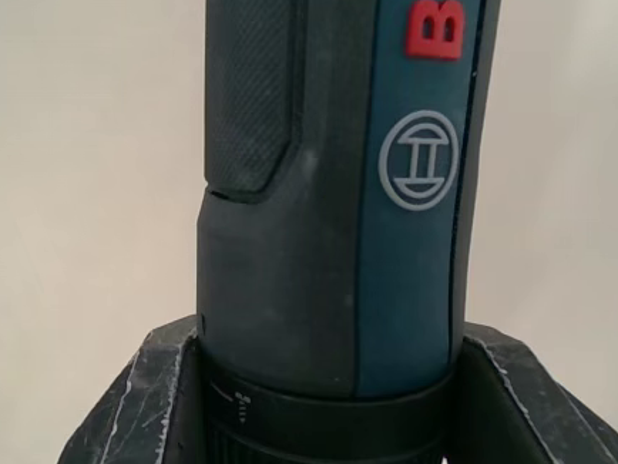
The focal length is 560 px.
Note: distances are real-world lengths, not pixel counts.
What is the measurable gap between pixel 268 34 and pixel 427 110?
0.064 ft

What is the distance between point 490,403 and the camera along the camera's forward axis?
73 mm

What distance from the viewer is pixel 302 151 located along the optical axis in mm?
64

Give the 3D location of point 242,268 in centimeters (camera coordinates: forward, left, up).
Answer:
(7.0, 0.8, -0.5)

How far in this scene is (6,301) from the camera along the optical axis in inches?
6.27

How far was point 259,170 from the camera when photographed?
6.6 centimetres

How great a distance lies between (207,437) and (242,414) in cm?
1.2

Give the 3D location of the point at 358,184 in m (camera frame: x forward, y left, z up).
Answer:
(0.064, -0.005, 0.005)

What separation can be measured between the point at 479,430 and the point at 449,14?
0.172 ft

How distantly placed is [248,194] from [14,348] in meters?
0.13

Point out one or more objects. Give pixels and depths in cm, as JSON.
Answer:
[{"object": "screwdriver", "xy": [338, 215], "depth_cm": 6.5}]

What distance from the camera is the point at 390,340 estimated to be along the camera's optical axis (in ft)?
0.23

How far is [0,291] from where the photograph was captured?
16.0cm

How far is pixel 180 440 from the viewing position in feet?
0.22

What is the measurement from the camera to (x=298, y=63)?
63 millimetres
